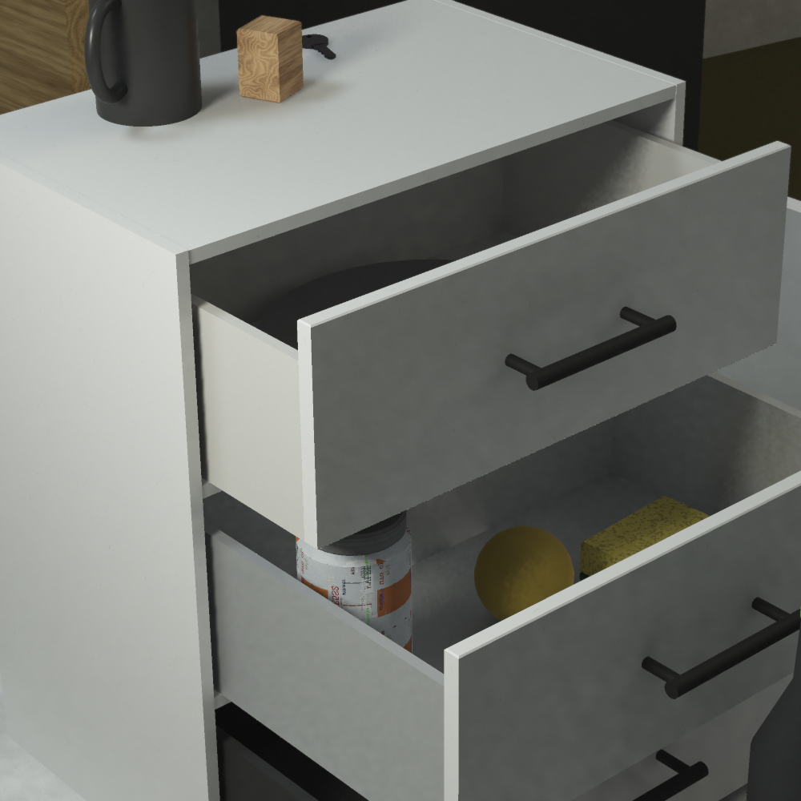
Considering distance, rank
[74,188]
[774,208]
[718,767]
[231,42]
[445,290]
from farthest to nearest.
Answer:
[231,42]
[718,767]
[774,208]
[74,188]
[445,290]

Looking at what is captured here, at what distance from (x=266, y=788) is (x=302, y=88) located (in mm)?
471

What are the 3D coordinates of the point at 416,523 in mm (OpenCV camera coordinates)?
(11, 85, 1603)

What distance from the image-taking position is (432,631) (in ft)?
5.055

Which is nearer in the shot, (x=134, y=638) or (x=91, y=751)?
(x=134, y=638)

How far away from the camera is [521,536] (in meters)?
1.520

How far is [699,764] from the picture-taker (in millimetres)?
1542

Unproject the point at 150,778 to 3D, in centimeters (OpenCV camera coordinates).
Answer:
(-16.9, 25.7, 156.6)

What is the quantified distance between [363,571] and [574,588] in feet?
0.458

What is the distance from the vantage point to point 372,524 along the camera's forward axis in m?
1.361

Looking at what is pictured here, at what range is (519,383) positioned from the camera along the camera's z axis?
1.404m

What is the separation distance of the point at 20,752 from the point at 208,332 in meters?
0.492

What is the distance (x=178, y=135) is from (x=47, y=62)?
129.0cm

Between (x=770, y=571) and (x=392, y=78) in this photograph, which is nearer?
(x=770, y=571)

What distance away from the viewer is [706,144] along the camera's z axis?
5094 mm

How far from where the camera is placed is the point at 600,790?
1529 mm

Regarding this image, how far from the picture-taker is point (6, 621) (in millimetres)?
1665
